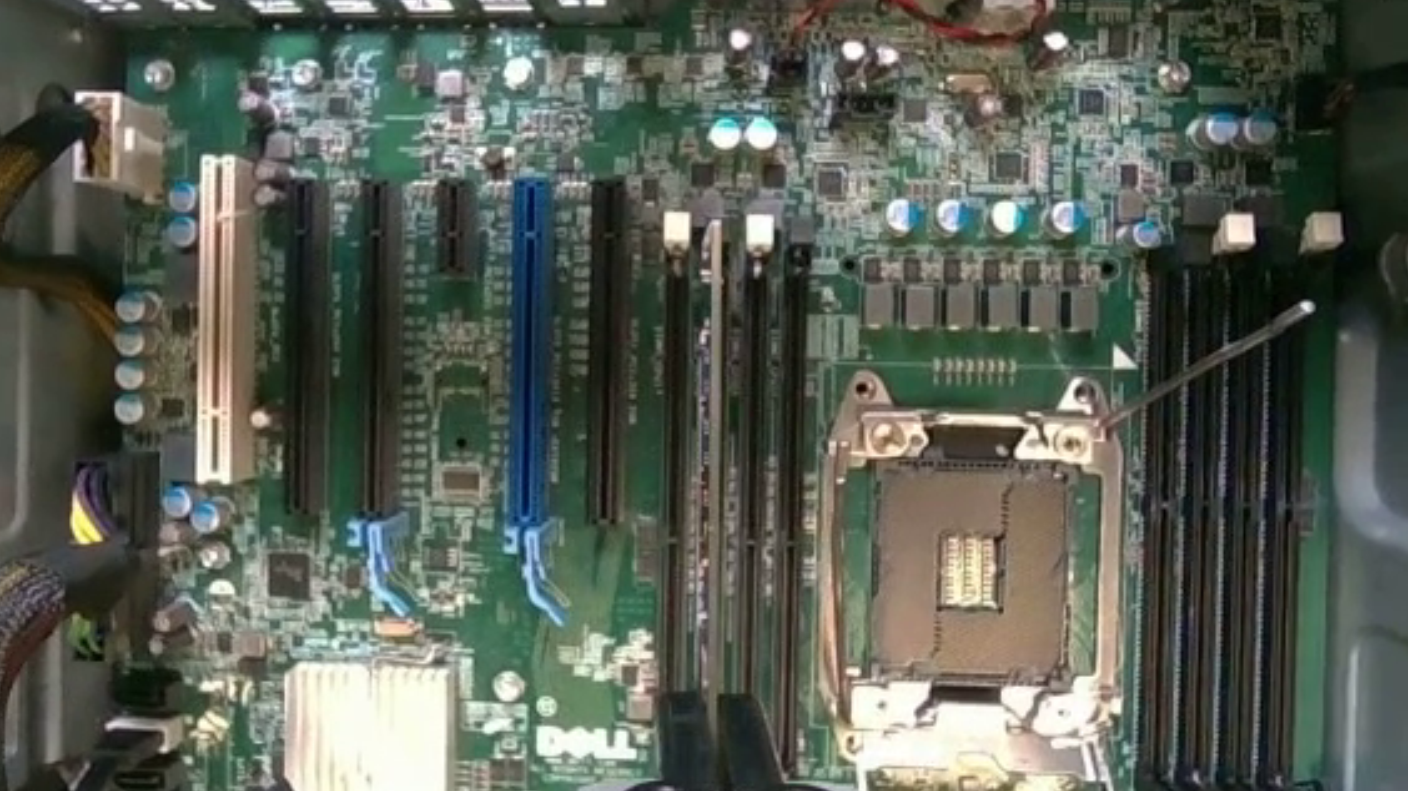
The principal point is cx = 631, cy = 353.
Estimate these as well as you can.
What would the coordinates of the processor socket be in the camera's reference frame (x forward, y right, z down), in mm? (257, 89, 57)
